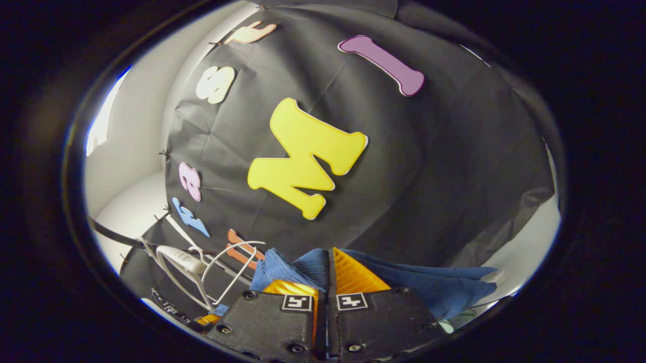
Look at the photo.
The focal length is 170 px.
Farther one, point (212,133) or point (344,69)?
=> Point (212,133) sits farther back.
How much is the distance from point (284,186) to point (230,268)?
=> ~33.0 inches
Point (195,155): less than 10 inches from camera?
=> No
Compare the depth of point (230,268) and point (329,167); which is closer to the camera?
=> Point (329,167) is closer to the camera.
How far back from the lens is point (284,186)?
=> Somewhere near 18.0 inches.
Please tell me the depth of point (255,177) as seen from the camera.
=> About 18.1 inches from the camera.
